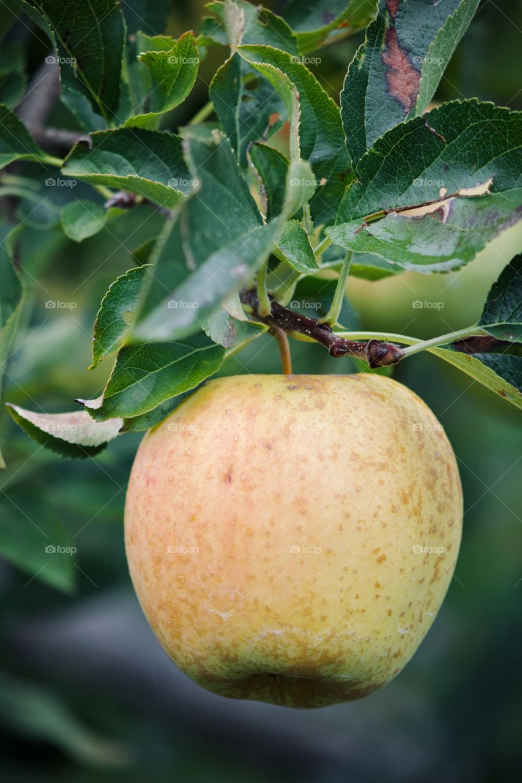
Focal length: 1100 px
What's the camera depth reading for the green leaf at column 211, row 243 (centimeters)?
24.4
